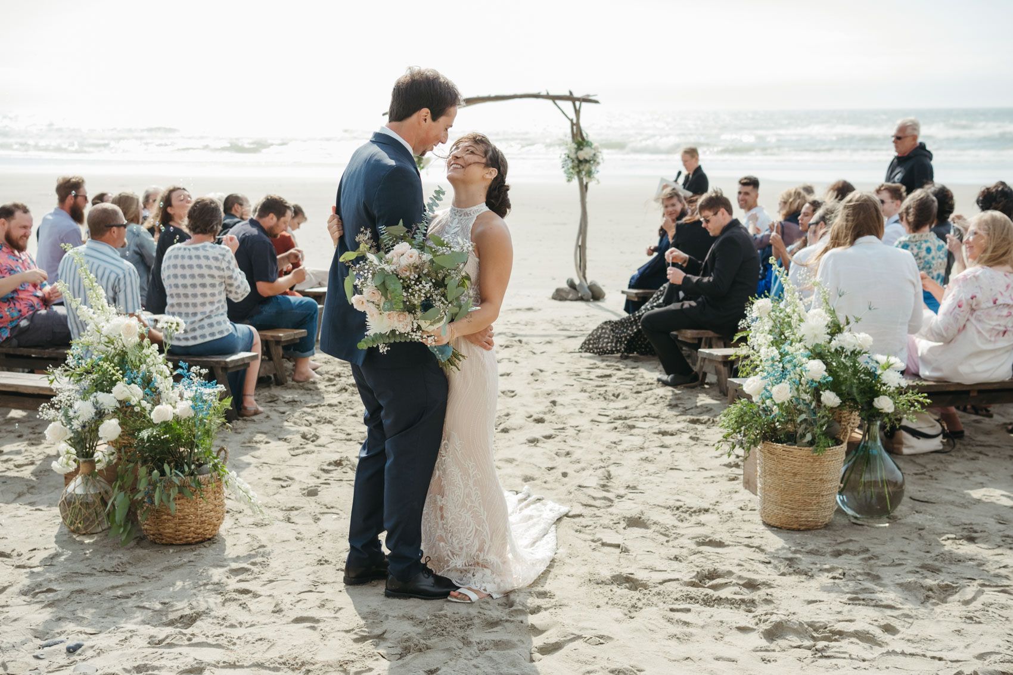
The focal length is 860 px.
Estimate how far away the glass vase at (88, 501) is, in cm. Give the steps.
Opposite edges: (85, 459), (85, 534)
True size: about 38.8 cm
Apparent size = 534 - 459 = 75 px
Depth = focal length * true size / apparent size = 860 * 38.8 / 75 = 444.9 cm
